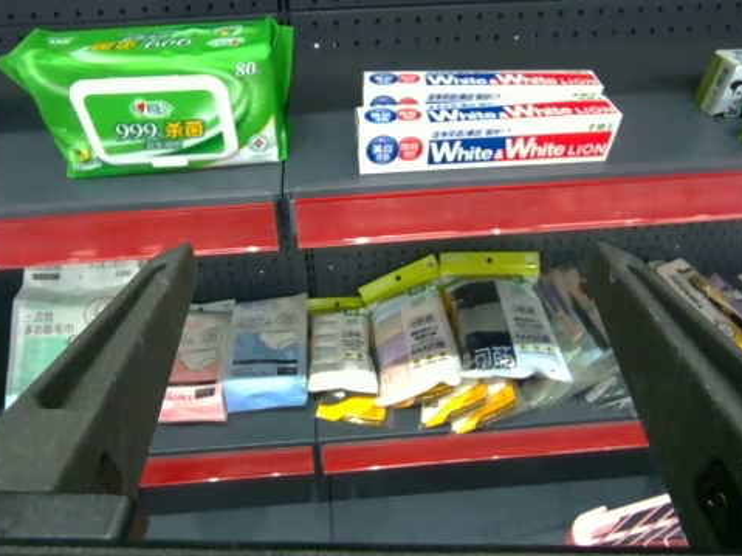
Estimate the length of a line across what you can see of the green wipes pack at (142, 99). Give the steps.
Actual size ≈ 18.2 cm
Edges: (37, 105), (287, 91)
Size in the image = √((287 - 37)² + (105 - 91)²) = 250 px
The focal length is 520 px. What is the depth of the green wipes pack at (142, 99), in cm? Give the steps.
Depth = focal length · actual size / size in the image = 520 · 18.2 / 250 = 37.9 cm
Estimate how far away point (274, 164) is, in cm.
42.8
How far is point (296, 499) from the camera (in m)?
0.949
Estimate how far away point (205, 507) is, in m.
0.931
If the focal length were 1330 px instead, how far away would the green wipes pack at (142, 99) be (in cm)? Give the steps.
Depth = focal length · actual size / size in the image = 1330 · 18.2 / 250 = 96.8 cm
